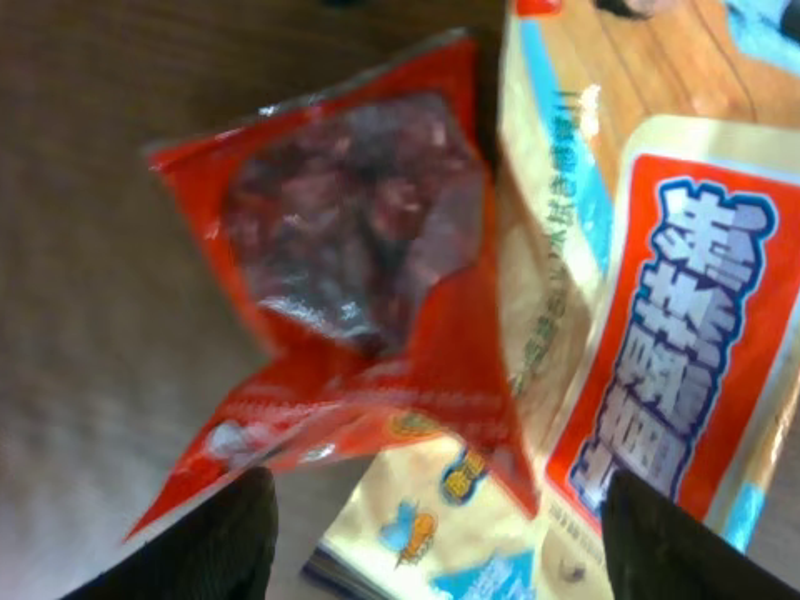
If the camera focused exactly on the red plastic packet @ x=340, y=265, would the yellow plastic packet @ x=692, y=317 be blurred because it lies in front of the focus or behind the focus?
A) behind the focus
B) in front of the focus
B
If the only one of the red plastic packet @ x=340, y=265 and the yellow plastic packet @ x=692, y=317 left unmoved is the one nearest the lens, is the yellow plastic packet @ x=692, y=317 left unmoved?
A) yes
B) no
A
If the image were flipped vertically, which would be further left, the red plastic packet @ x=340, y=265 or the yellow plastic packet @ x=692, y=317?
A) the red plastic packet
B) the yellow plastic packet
A
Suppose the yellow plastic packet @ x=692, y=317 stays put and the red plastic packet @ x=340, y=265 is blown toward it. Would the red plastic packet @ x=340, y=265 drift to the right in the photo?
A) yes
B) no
A
